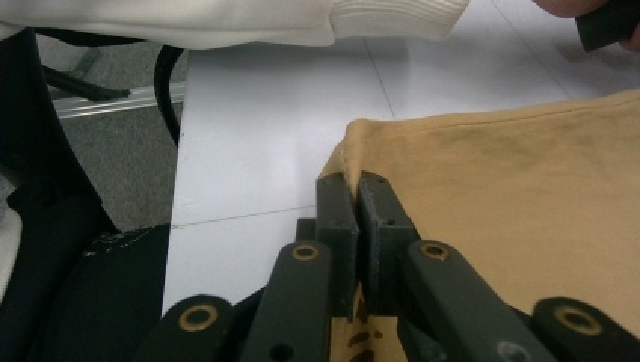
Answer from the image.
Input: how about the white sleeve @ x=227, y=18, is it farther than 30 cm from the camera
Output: no
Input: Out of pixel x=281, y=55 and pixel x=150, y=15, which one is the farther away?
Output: pixel x=281, y=55
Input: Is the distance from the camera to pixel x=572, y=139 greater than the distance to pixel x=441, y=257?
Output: yes
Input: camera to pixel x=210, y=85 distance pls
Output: 18.3 cm
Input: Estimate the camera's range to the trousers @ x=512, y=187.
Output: 13.8 cm
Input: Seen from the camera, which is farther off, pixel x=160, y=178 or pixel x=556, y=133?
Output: pixel x=160, y=178
